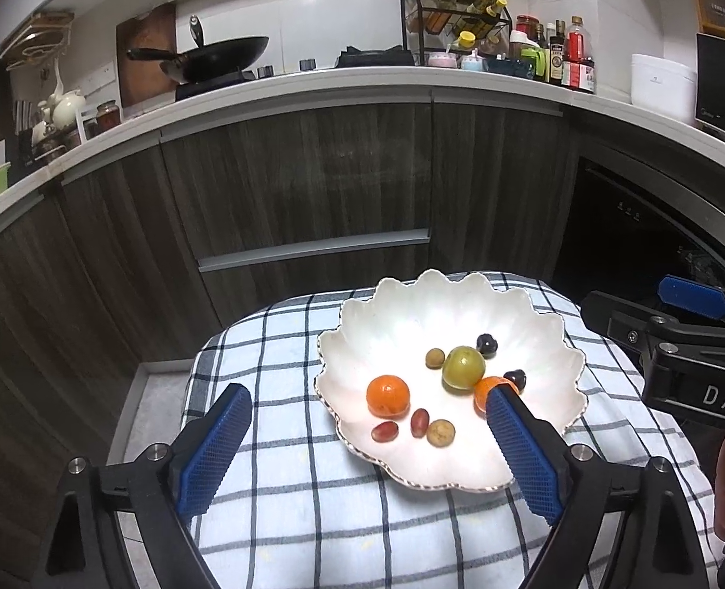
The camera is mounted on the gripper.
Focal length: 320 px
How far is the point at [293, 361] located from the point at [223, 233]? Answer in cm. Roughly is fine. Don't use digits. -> forty-four centimetres
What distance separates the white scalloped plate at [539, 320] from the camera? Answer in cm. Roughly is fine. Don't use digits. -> thirty-four centimetres
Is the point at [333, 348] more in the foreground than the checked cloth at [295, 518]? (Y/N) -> N
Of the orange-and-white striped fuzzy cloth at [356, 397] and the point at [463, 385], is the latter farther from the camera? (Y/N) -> not visible
